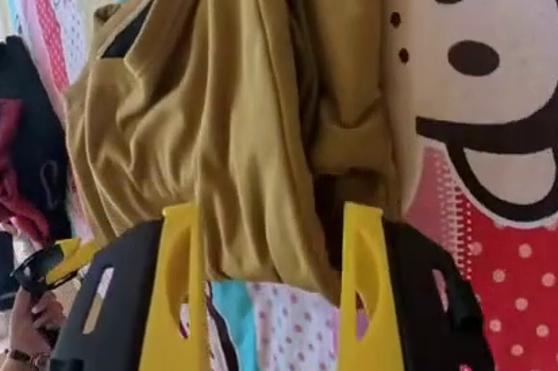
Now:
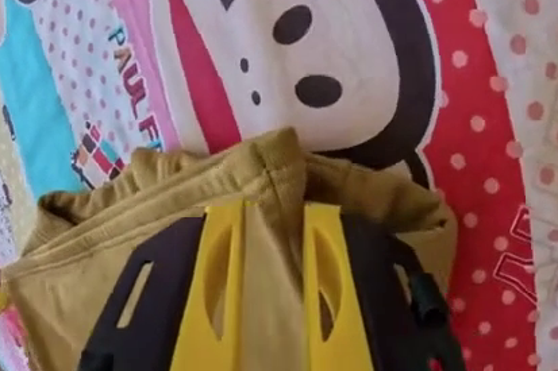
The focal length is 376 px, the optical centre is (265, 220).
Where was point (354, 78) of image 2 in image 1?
[514, 52]
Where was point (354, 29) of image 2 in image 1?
[521, 0]
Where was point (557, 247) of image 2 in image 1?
out of view
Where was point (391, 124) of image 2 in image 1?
[545, 108]
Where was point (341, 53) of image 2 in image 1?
[503, 22]
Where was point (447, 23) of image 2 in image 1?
out of view
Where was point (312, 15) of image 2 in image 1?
out of view
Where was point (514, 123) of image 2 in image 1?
out of view
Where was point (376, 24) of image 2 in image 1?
[546, 1]
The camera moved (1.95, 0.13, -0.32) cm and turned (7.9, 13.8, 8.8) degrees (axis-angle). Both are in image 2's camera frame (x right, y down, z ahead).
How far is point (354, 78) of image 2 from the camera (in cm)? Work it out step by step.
Same point in image 1: (514, 52)
Lens distortion: too large to triangulate
Estimated depth ≈ 16.0 cm
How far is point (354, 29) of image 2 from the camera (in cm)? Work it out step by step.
Same point in image 1: (521, 0)
Lens distortion: too large to triangulate
Estimated depth ≈ 15.1 cm
